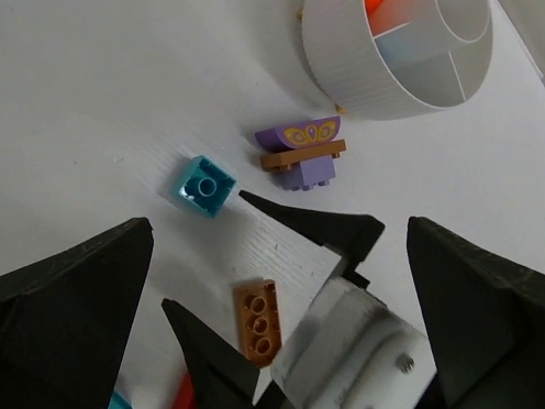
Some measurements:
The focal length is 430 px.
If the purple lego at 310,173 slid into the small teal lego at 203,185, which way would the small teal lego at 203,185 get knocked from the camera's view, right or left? left
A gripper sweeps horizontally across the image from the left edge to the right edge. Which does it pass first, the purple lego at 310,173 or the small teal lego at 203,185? the small teal lego
